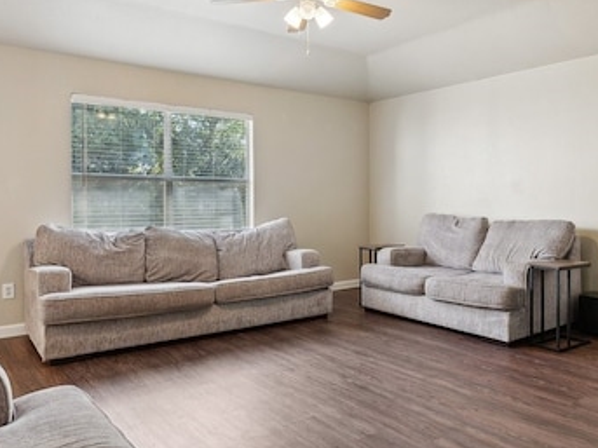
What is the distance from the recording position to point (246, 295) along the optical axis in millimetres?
4546

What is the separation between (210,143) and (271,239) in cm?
126

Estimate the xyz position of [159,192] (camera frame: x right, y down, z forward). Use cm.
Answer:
(-138, -32, 534)

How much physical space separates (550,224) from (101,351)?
12.8 ft

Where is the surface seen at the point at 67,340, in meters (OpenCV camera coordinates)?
(-1.64, 0.84, 3.87)

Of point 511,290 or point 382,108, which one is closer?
point 511,290

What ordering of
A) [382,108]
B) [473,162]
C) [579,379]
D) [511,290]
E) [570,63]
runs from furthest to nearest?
[382,108] > [473,162] > [570,63] > [511,290] > [579,379]

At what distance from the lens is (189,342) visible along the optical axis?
4360 mm

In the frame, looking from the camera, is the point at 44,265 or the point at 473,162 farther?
the point at 473,162

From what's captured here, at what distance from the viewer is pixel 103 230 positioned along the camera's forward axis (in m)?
4.80

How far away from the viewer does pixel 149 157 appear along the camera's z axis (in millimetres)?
5283

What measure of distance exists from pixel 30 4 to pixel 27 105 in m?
0.92

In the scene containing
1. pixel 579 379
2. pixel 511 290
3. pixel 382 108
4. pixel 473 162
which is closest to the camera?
pixel 579 379

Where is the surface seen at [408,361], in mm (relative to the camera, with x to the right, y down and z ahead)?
(799, 986, 3591)

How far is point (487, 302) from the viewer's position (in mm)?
3911

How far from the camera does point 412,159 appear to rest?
6233mm

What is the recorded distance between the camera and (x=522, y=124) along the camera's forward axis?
4.98 metres

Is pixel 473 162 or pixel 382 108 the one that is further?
pixel 382 108

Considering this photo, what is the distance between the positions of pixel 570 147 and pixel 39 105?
4.82 meters

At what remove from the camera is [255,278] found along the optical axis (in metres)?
4.69

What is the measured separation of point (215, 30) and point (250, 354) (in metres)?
2.94

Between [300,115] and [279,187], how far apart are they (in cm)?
92

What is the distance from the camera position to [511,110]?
507 cm
